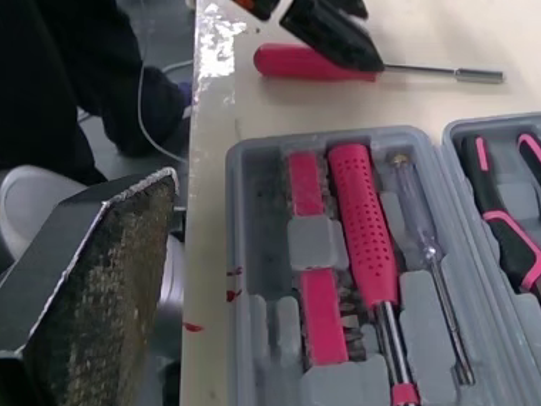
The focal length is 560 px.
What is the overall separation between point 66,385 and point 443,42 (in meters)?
0.390

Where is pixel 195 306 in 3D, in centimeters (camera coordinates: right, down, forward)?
(-3.6, 5.0, 28.0)

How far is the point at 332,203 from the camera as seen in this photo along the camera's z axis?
0.968 ft

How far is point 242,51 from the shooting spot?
0.407 meters

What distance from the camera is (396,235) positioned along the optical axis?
285mm

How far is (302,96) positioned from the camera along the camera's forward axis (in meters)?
0.372

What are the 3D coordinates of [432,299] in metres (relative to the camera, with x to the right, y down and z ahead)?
(0.075, 0.045, 0.258)

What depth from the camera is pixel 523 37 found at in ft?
1.298

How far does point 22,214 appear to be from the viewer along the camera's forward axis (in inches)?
15.31

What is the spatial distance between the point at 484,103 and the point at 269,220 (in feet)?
0.557

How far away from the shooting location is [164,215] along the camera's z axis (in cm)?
9.5

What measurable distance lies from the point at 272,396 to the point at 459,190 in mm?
142

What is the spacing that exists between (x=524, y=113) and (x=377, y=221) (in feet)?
0.403

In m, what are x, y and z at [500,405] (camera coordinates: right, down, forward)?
(0.095, 0.083, 0.229)

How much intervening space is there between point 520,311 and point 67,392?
23.3cm

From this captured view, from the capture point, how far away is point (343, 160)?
0.307 meters

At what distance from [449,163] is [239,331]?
0.147 meters

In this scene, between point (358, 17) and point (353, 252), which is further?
point (358, 17)

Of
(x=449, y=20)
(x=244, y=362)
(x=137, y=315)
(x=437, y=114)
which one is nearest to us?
(x=137, y=315)

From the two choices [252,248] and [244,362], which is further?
[252,248]

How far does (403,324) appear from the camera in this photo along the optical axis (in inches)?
9.93

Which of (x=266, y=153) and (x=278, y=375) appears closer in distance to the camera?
(x=278, y=375)

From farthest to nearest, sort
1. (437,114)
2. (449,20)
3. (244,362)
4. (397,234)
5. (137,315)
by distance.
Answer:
(449,20) → (437,114) → (397,234) → (244,362) → (137,315)
